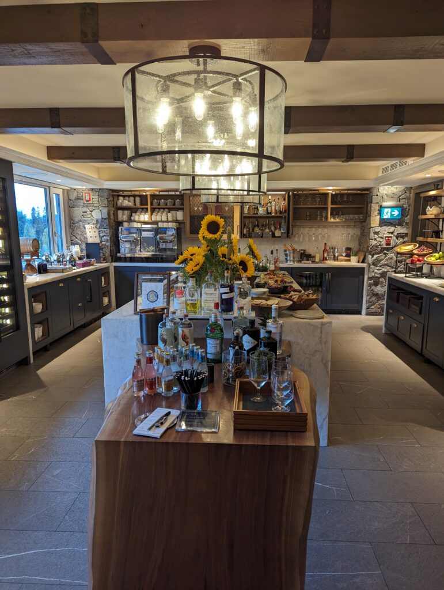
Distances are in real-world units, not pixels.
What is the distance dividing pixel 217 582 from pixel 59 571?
90 centimetres

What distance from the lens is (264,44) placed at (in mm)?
1990

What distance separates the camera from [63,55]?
2.12 meters

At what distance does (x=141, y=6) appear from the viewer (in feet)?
6.50

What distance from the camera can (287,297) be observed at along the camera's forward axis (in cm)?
341

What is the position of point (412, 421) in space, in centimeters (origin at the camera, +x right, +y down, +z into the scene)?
(163, 108, 330)

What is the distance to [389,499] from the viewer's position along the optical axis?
2359 mm

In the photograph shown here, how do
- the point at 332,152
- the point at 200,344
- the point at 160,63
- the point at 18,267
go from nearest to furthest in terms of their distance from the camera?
1. the point at 160,63
2. the point at 200,344
3. the point at 18,267
4. the point at 332,152

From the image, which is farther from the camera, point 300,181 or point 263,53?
point 300,181

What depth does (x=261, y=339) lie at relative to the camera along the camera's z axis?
2.15 metres

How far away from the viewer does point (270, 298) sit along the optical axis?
3.41m

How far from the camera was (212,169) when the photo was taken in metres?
2.13

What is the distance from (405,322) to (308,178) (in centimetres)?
365

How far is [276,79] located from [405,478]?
8.29 ft

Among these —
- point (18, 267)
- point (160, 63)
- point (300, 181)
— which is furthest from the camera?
point (300, 181)

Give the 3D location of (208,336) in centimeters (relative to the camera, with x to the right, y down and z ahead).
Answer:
(-8, 24, 223)

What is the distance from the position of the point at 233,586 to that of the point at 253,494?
36 centimetres

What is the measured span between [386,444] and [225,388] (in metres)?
1.71

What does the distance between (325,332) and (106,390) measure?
176 centimetres

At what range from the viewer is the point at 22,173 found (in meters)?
5.50

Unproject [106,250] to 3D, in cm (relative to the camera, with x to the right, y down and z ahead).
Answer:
(-232, -89, 779)

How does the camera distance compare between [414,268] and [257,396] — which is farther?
[414,268]

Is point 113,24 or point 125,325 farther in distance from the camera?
point 125,325
